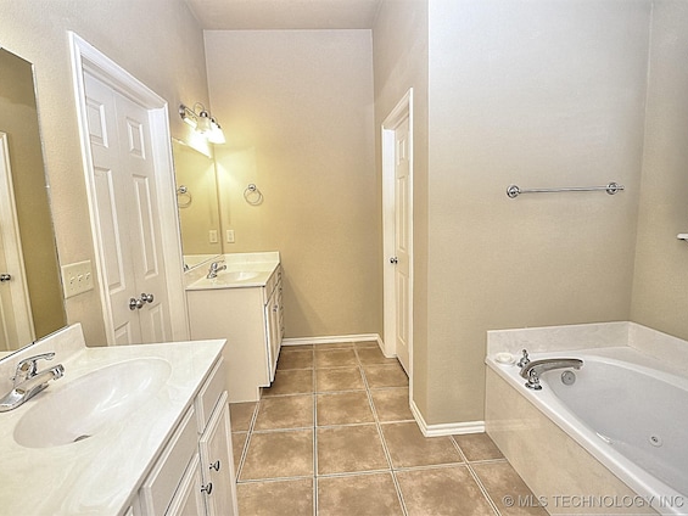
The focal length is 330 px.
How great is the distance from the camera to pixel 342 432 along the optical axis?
2036mm

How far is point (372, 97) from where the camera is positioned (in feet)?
10.4

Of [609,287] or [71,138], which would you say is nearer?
[71,138]

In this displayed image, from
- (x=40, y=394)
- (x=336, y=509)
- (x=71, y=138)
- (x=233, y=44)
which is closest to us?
(x=40, y=394)

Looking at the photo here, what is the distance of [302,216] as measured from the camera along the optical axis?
10.6 feet

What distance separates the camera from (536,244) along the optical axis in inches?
74.0

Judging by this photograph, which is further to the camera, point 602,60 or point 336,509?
point 602,60

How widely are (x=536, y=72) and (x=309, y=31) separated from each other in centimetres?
217

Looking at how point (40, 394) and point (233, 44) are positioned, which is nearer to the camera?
point (40, 394)

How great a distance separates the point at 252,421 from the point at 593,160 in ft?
8.55

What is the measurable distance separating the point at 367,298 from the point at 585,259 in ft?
6.32

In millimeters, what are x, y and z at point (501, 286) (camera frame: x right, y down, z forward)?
(891, 164, 1891)

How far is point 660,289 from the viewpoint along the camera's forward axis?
6.06 feet

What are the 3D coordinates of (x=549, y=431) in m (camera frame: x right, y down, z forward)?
(0.90, 0.76, 1.47)

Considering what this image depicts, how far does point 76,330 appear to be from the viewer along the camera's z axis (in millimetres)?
1198

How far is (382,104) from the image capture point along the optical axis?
278 centimetres

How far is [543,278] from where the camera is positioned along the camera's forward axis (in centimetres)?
192

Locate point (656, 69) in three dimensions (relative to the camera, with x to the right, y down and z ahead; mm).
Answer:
(1657, -999, 1790)

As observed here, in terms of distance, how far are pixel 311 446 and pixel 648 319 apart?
208 cm

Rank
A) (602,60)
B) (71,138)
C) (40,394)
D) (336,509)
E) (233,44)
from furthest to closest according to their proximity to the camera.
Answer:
1. (233,44)
2. (602,60)
3. (336,509)
4. (71,138)
5. (40,394)

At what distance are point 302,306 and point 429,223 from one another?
1.95 meters

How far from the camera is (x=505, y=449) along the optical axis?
1796 mm

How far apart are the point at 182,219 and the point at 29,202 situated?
1.24 meters
